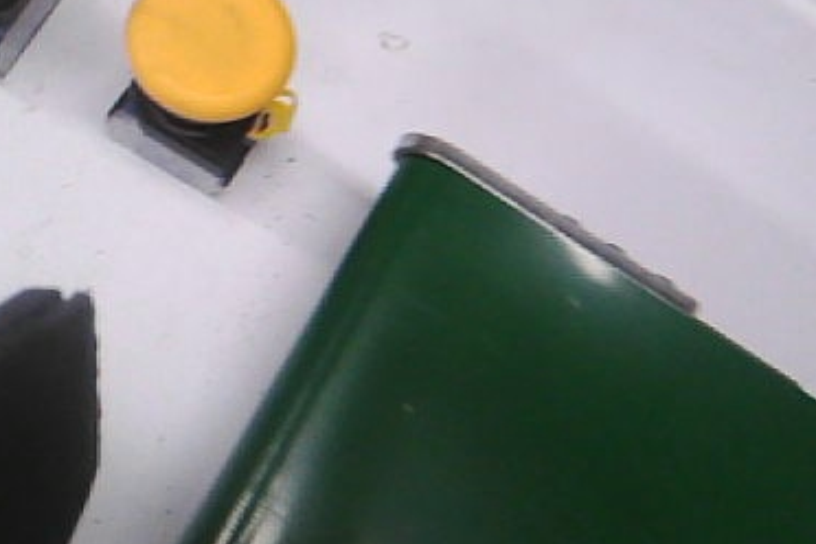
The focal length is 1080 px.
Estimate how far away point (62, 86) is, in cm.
30.3
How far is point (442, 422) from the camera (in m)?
0.238
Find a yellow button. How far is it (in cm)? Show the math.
Pixel: (209, 31)
Edges: (128, 43), (295, 43)
Apparent size = 295 - 128 = 167 px
Actual size ~ 3.7 cm
Depth = focal length * actual size / apparent size = 1080 * 3.7 / 167 = 23.9 cm
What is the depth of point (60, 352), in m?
0.102
